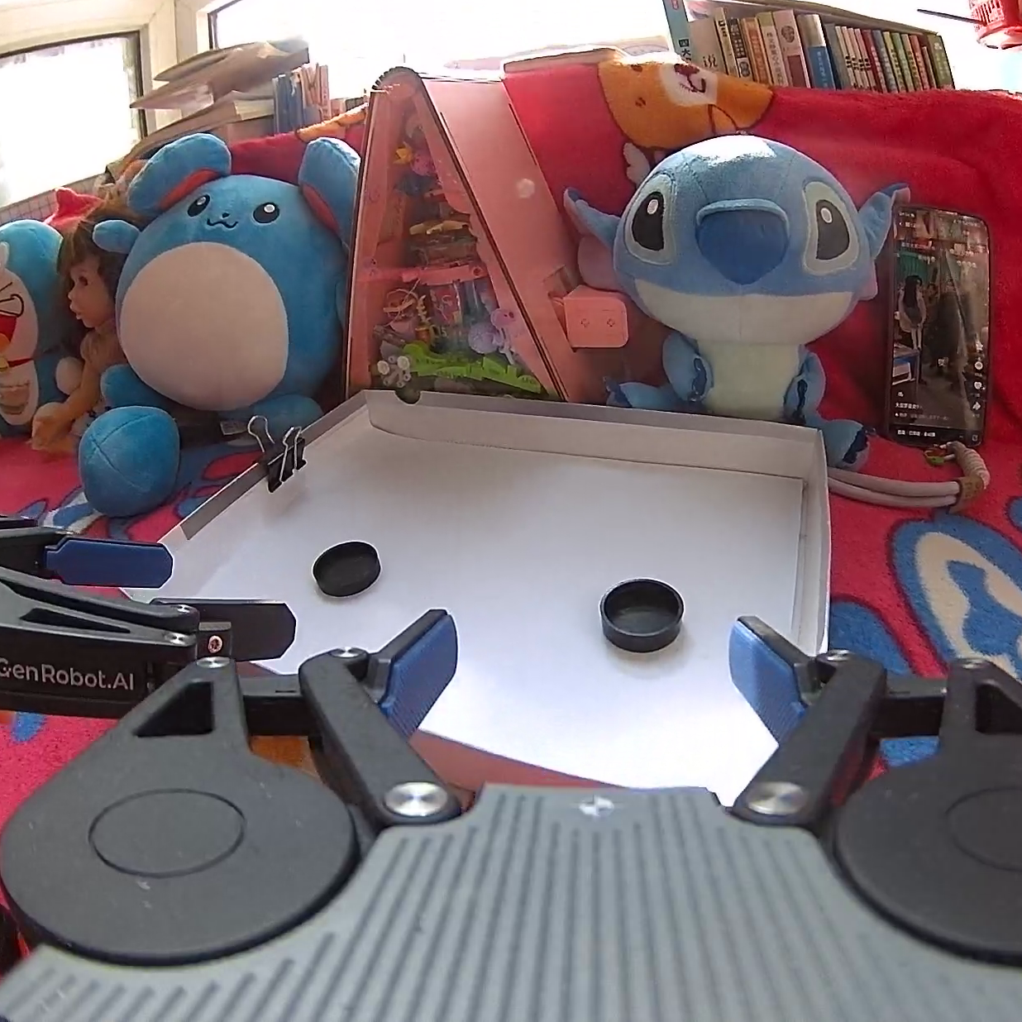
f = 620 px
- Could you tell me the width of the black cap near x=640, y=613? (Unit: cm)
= 3.3
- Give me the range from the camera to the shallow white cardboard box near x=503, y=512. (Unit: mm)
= 325
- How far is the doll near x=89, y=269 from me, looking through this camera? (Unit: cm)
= 36.9
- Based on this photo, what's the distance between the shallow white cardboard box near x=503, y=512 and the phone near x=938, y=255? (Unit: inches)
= 12.9
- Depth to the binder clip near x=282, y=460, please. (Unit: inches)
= 12.9
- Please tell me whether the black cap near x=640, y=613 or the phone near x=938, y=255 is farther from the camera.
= phone
